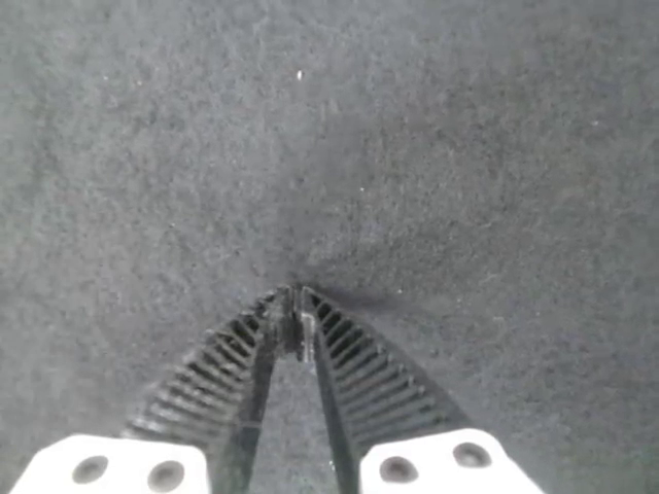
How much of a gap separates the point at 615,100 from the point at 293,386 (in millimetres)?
106

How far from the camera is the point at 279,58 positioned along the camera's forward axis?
111 millimetres

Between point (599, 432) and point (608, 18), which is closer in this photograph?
point (608, 18)

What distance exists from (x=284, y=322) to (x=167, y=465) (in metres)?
0.05

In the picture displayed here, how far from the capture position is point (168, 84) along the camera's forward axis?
0.377 feet

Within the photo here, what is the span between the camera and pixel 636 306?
0.12 m

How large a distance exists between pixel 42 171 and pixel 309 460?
0.11m

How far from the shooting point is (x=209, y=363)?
9.6 centimetres

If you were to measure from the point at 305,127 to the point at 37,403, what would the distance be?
4.47 inches

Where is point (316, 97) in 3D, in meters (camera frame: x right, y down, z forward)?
(-0.002, -0.034, 0.112)

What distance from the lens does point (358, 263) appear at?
0.394 ft

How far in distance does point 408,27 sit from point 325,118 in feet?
0.09

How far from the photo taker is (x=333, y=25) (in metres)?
0.11

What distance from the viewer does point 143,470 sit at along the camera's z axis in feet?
0.23

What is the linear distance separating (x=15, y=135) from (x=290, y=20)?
7.7 centimetres

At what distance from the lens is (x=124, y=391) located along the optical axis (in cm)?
13.5

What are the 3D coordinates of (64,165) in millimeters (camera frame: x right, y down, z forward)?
(-67, -20, 122)

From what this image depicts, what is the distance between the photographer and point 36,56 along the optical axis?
0.381ft

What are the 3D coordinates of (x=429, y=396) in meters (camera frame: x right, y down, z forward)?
(0.020, 0.029, 0.088)
